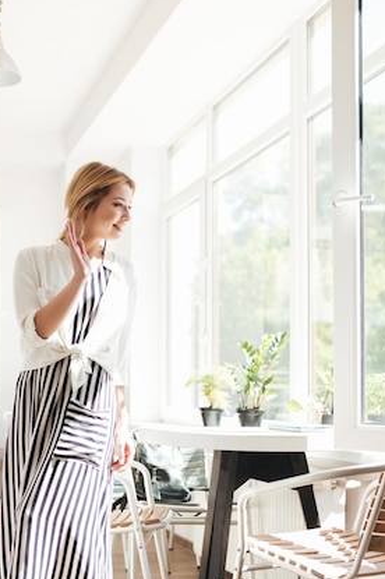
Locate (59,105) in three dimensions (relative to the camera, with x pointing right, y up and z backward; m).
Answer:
(-0.97, 1.34, -7.52)

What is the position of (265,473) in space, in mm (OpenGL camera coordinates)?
(263, -660, -3646)

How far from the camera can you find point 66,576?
107 inches

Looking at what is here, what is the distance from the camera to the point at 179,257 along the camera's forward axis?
721cm

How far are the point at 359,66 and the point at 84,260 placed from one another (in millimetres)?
1241

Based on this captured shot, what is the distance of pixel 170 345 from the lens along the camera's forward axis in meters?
7.34

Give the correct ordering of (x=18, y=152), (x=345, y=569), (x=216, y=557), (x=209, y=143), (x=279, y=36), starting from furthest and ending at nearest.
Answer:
(x=18, y=152) > (x=209, y=143) > (x=279, y=36) > (x=216, y=557) > (x=345, y=569)

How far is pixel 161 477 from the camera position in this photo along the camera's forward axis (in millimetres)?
4476

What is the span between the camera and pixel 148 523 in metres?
3.47

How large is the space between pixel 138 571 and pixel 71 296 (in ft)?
8.42

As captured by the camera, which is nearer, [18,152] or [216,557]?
[216,557]

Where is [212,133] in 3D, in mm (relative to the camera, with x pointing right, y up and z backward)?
(126, 973, -6447)

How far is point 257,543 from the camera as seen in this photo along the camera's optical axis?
117 inches

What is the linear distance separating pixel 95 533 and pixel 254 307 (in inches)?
119

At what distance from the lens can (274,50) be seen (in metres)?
5.40

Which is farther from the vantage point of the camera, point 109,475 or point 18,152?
point 18,152

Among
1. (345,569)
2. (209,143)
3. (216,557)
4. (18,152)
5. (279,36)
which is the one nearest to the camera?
(345,569)

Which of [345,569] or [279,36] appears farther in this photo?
[279,36]

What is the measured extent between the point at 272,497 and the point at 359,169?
148 cm

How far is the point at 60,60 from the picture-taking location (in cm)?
656

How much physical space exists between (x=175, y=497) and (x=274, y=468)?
885mm

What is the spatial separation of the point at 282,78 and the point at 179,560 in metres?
2.58

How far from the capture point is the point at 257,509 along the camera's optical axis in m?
4.26
